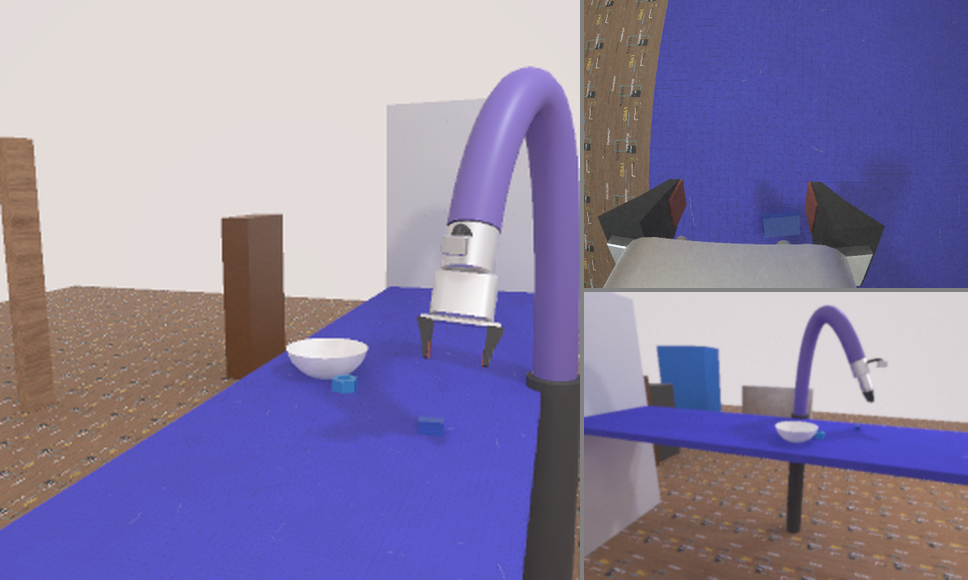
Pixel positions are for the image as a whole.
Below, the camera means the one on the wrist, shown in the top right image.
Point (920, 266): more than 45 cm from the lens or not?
Nope.
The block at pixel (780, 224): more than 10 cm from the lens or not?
Yep.
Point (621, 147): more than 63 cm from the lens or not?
Yep.
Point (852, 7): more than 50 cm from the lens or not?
Nope.
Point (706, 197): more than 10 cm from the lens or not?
Yep.
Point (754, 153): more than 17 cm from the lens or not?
Yep.
